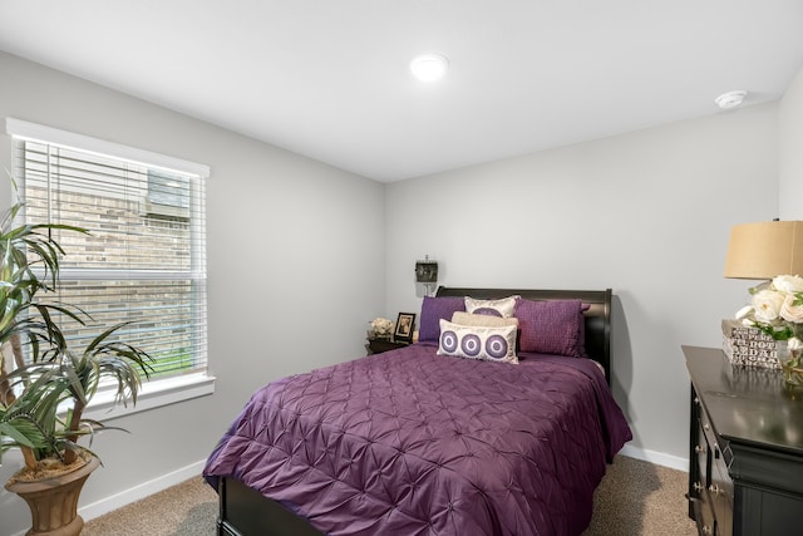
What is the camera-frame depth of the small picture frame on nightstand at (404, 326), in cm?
381.8
